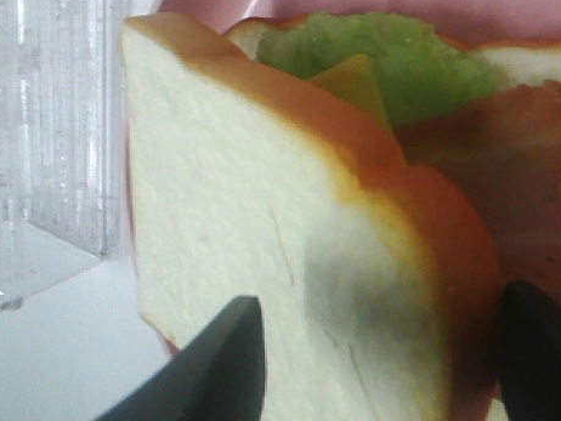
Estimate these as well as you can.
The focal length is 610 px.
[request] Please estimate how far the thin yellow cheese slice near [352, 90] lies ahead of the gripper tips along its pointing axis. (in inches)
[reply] 2 in
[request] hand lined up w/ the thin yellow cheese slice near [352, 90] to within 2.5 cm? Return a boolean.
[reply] false
